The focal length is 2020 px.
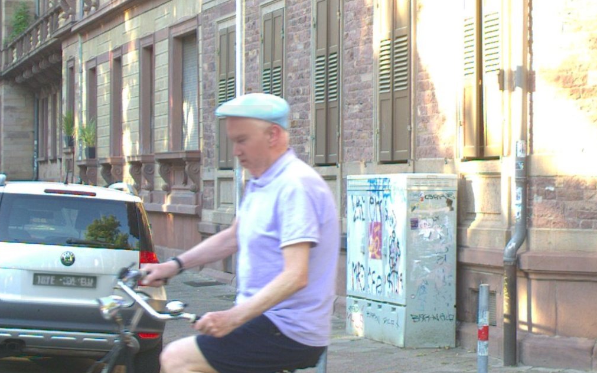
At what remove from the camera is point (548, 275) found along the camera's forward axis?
17034mm

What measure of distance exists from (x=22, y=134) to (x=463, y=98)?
45805 millimetres

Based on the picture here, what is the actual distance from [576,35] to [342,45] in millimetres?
7208

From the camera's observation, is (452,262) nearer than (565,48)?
No

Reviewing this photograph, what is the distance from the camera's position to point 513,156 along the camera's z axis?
18.0 m

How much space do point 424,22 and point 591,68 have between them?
416 centimetres

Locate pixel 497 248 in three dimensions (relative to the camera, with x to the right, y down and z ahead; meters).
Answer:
(1.79, 0.56, 18.20)

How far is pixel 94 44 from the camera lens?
1772 inches

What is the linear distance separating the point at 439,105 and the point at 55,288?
543 centimetres

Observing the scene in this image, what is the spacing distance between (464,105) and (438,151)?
2.95 feet

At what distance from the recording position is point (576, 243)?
16.9 m

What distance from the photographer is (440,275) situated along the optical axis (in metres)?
18.7

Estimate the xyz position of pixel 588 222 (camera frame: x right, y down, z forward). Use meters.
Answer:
(2.41, 0.30, 16.81)

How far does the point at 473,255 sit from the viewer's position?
61.6 ft

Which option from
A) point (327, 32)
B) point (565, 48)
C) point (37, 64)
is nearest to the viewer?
point (565, 48)

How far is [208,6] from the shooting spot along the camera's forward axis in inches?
1257

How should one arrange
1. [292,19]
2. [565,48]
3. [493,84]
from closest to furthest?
[565,48] → [493,84] → [292,19]

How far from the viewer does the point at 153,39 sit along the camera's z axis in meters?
37.0

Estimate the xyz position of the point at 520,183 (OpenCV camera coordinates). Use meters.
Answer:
(1.96, -0.03, 17.83)

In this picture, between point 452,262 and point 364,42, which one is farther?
point 364,42

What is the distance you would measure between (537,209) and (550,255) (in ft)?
1.46

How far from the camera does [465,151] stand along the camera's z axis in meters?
19.4

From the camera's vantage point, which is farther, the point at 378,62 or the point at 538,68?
the point at 378,62
